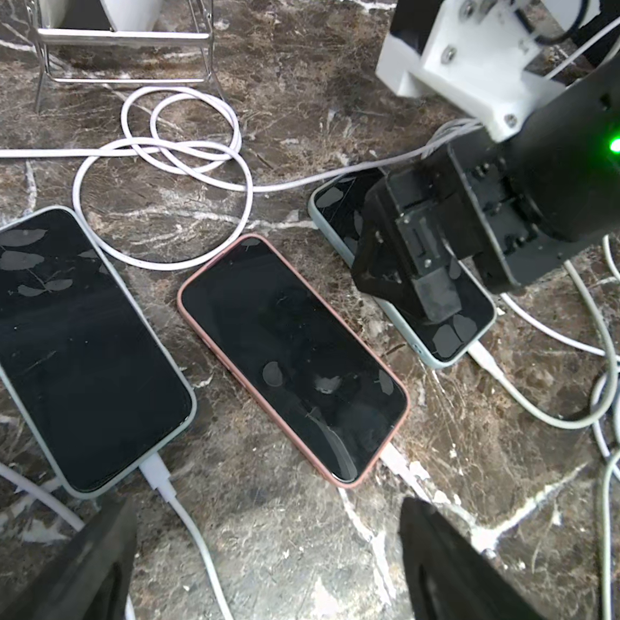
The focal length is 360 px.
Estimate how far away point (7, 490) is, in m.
0.178
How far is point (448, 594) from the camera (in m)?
0.074
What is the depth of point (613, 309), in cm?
30.7
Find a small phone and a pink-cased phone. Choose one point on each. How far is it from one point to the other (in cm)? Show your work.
Small phone: at (335, 397), depth ~ 21.9 cm
Pink-cased phone: at (226, 361), depth ~ 21.5 cm
Difference in the image plane ~ 6.8 cm
Depth difference = 21.9 - 21.5 = 0.4 cm
Straight-line distance = sqrt(difference in the image plane**2 + depth difference**2) = sqrt(6.8**2 + 0.4**2) = 6.8 cm
